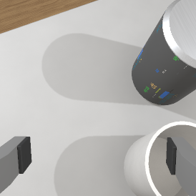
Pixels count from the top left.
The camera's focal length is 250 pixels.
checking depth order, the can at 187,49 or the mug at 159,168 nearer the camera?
can
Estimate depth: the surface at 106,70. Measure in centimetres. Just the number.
29.8
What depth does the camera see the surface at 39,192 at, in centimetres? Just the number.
24.8
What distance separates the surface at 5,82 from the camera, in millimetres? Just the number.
278
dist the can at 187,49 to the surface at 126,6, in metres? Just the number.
0.168
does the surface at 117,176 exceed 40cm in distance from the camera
nope
